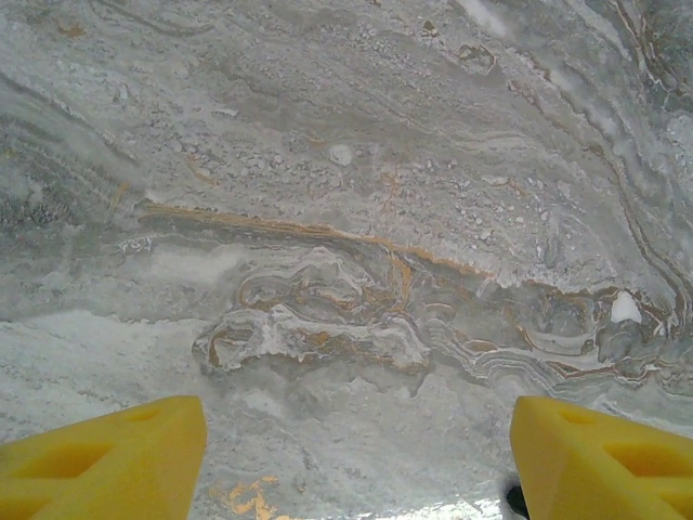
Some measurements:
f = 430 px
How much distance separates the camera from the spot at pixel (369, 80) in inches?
8.1 inches.
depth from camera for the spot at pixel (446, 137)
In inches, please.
8.5 inches.
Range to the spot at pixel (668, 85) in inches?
10.4 inches.
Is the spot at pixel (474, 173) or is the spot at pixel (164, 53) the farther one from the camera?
The spot at pixel (474, 173).
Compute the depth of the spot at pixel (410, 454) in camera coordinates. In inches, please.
7.7 inches.
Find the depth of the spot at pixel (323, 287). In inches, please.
7.5 inches.
